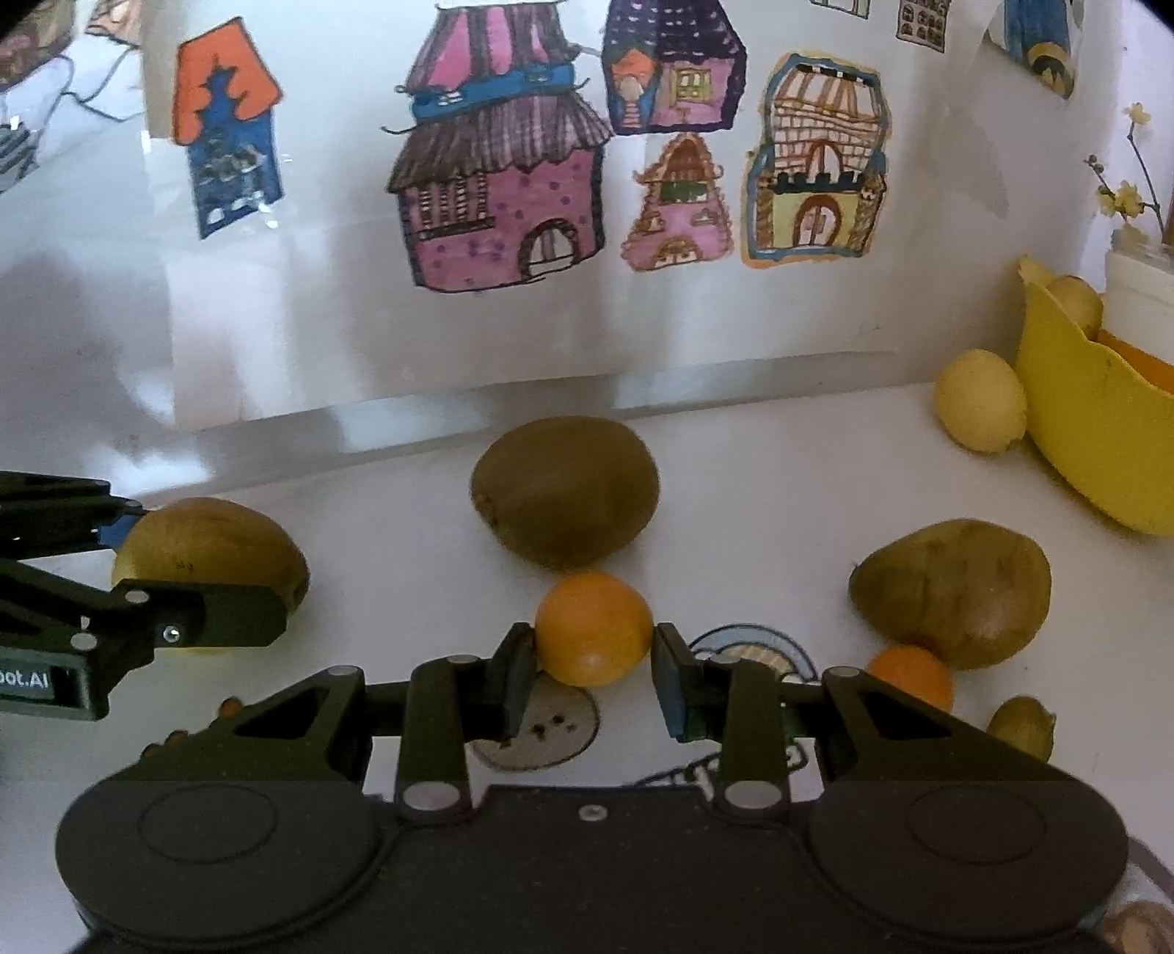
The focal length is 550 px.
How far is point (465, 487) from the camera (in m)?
0.228
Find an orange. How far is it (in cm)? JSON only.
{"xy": [593, 624], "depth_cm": 13.8}
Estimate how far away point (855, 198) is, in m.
0.209
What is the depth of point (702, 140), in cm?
17.7
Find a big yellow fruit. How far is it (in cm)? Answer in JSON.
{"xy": [980, 402], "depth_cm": 23.8}
